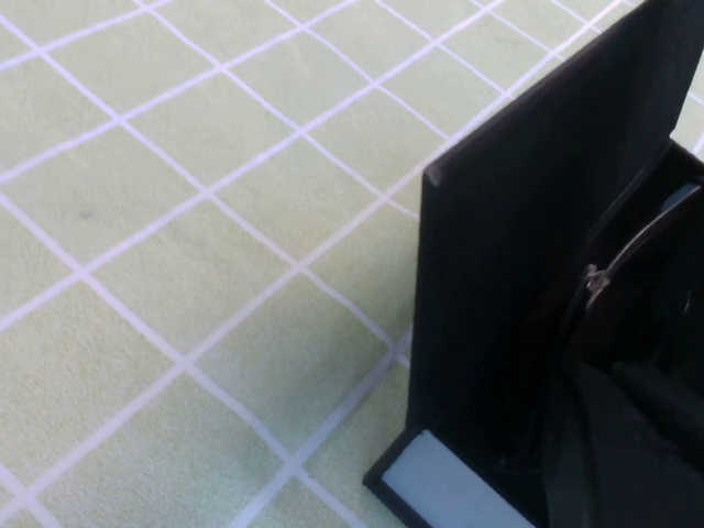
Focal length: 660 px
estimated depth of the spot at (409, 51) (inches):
11.4
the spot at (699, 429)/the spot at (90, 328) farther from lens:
spot at (90, 328)
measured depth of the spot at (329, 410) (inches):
7.1
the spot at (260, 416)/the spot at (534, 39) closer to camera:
spot at (260, 416)
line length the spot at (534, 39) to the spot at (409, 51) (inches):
2.8
